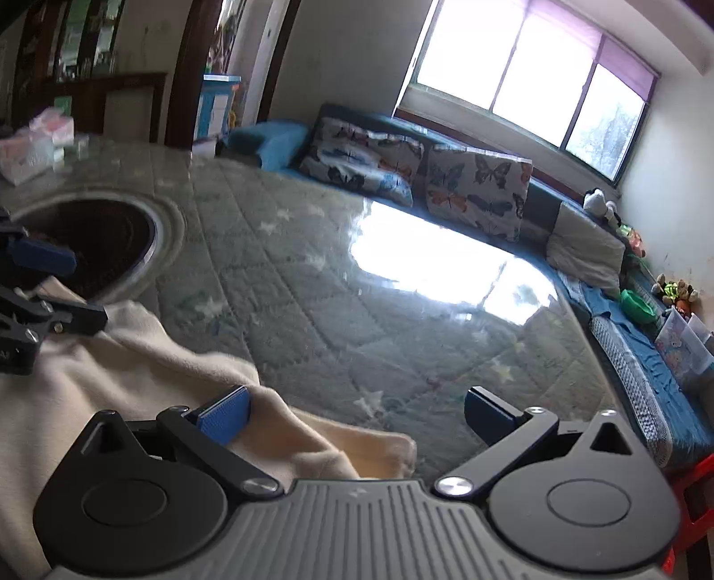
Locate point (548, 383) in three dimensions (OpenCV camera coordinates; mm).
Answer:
(175, 68, 264)

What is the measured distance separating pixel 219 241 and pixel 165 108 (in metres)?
2.473

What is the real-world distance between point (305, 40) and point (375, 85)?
1.777 ft

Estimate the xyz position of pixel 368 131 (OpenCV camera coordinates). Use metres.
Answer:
(0.060, -1.011, 1.696)

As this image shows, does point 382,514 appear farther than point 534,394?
No

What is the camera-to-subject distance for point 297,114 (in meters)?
1.787

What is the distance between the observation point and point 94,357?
0.461 feet

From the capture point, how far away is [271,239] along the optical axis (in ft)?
1.046

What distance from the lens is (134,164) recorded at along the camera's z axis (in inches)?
15.51

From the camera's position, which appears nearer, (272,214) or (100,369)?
(100,369)

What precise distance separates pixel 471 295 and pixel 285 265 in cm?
19.9

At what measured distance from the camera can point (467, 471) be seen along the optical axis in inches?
2.38

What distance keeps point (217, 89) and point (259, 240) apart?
3.180 meters

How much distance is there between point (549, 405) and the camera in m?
0.240

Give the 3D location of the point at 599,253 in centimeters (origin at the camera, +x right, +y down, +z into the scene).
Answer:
(149.6, -34.6, 163.9)

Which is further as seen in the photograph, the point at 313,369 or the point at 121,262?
the point at 121,262

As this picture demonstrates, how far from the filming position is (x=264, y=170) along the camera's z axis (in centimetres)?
47.7

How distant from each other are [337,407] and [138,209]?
1.023 feet

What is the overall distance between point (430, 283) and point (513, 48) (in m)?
2.756

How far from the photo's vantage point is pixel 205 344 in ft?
0.631

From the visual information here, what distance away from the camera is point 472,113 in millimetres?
2097

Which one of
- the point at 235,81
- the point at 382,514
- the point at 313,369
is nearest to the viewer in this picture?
the point at 382,514

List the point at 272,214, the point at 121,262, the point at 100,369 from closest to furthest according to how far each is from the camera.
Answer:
1. the point at 100,369
2. the point at 121,262
3. the point at 272,214
